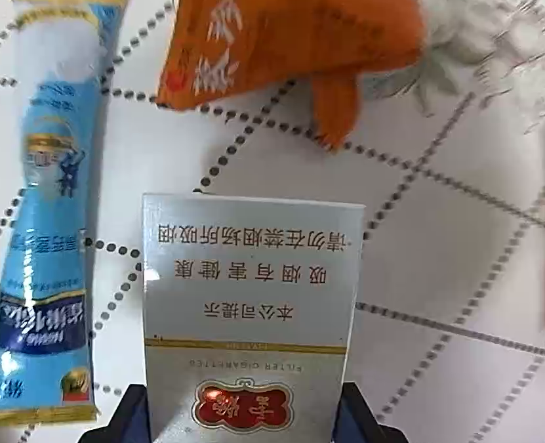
distance from camera to the silver cigarette pack @ (247, 325):
0.095 m
viewer distance to the blue stick sachet @ (50, 207):
0.107 m
real distance the surface at (465, 10) to the blue stick sachet @ (50, 207):
0.160 m
